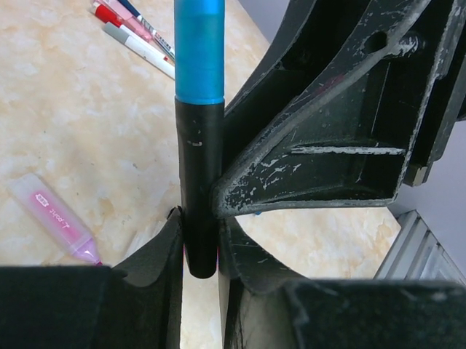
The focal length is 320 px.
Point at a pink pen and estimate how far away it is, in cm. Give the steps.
Location: (31, 192)
Edges: (48, 231), (70, 210)
Span in the image = √((70 − 48)² + (231 − 210)²) = 30 px
Real span ≈ 2.4 cm
Distance = focal length × real span / span in the image = 320 × 2.4 / 30 = 25.6 cm
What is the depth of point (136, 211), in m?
0.319
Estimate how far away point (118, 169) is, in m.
0.328
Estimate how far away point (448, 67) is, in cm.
11.4
